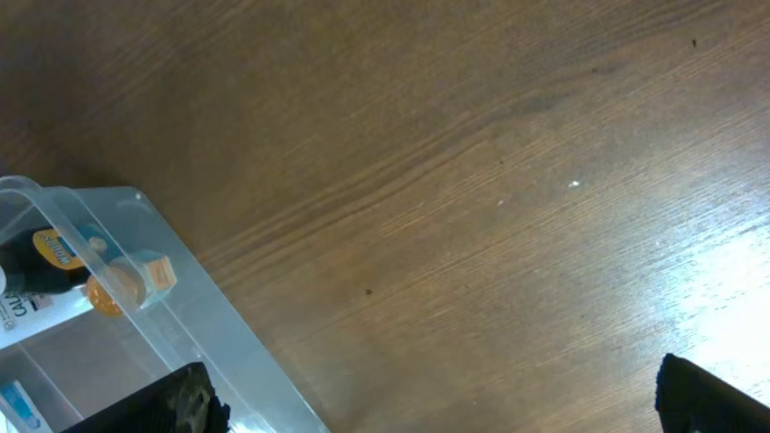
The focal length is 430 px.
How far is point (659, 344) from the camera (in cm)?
34.1
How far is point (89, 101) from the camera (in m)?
0.350
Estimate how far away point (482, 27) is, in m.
0.310
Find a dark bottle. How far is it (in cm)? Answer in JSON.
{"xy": [40, 266], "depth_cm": 30.5}
